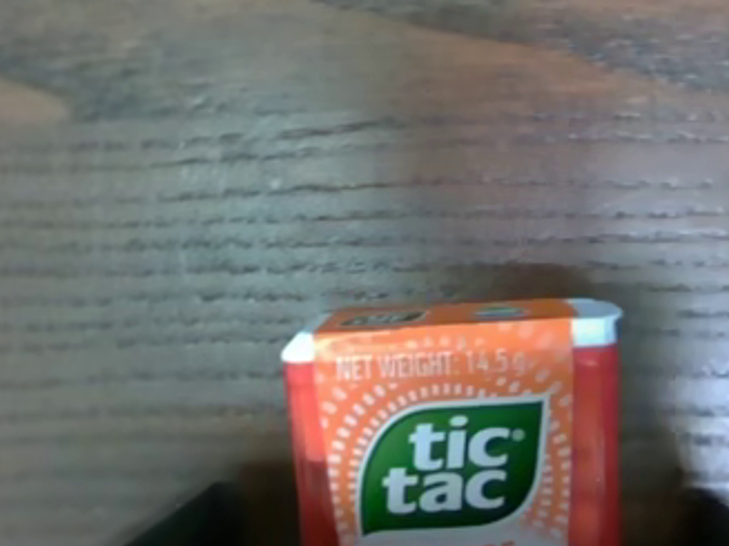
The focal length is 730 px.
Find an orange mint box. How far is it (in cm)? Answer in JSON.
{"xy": [453, 397], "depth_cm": 8.1}
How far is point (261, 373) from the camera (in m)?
0.10
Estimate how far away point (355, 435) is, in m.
0.08
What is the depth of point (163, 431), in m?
0.10
